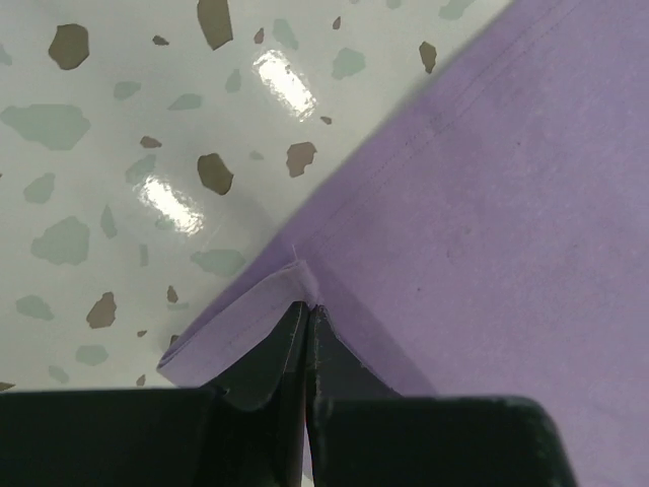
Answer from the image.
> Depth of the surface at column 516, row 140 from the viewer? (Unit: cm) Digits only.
18.6
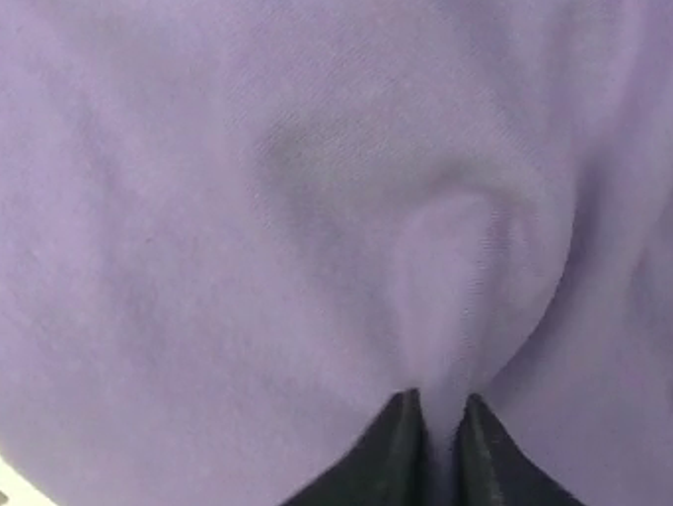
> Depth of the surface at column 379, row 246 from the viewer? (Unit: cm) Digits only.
13.3
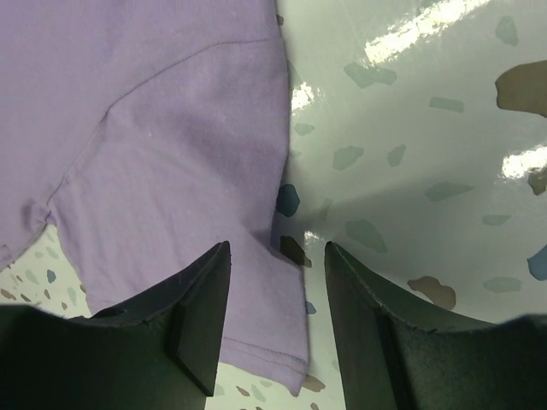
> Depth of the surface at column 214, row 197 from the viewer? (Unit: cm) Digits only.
17.2
